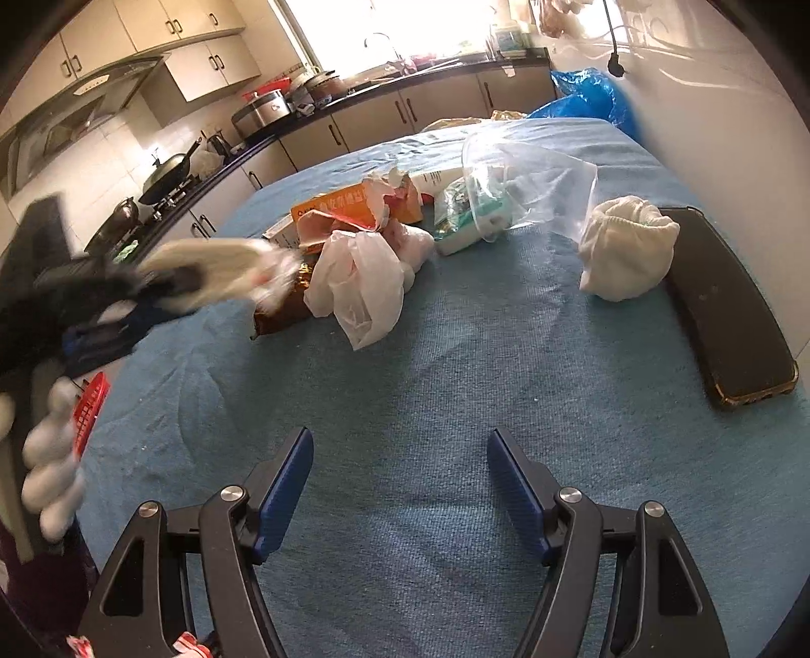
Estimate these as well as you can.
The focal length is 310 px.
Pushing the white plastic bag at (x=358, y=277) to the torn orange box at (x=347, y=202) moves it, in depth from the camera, farther
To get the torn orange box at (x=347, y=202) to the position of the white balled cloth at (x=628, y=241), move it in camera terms 15.2 centimetres right, 6.6 centimetres down and 11.5 centimetres back.
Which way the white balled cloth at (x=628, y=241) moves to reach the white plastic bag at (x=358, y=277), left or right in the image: left.
